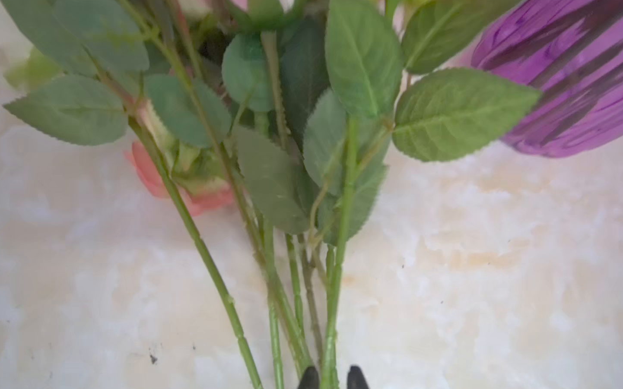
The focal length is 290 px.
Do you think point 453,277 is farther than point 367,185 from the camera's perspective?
Yes

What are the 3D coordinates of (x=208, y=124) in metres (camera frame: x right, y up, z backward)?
(-0.051, 0.032, -0.152)

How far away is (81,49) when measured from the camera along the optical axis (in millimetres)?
147

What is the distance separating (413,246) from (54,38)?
22.0cm

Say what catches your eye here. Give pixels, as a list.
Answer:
- green stem (333,317)

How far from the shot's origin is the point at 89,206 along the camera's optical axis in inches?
7.74

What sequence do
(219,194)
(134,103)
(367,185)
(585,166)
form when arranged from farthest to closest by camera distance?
1. (585,166)
2. (219,194)
3. (134,103)
4. (367,185)

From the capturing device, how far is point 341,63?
0.309 feet

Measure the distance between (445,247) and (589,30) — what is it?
0.127m

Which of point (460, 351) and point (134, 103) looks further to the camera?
point (460, 351)

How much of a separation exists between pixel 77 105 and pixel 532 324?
11.92 inches

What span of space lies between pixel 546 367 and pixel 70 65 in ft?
1.077

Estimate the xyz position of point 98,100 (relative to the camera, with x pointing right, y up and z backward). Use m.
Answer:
(-0.106, 0.043, -0.157)

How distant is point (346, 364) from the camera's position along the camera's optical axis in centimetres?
18.2

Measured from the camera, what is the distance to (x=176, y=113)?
15.0cm

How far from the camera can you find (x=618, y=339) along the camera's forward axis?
0.606 ft

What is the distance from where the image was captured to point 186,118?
151 mm

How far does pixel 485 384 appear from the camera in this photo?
7.11 inches
